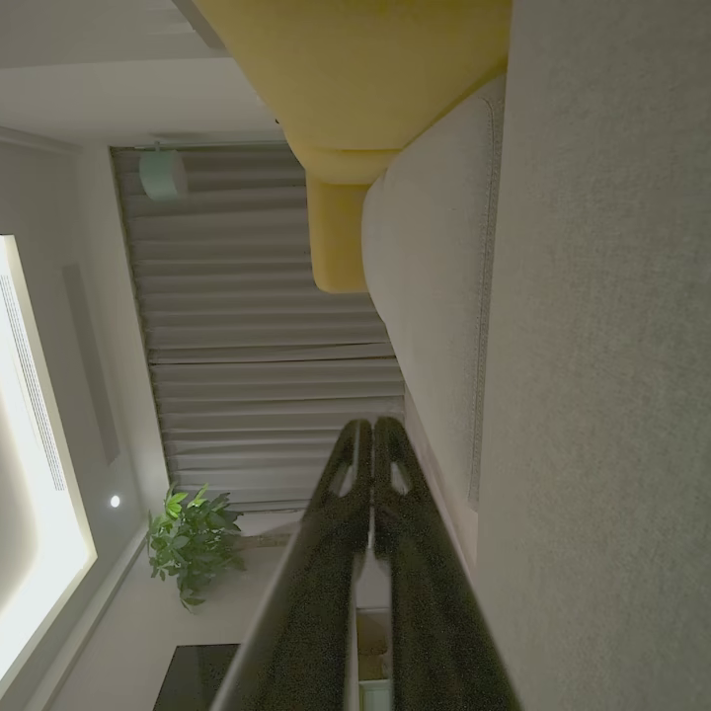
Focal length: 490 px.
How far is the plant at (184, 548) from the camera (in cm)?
332.1
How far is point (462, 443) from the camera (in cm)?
65.0
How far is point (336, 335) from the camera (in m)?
3.791
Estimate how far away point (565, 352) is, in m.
0.239
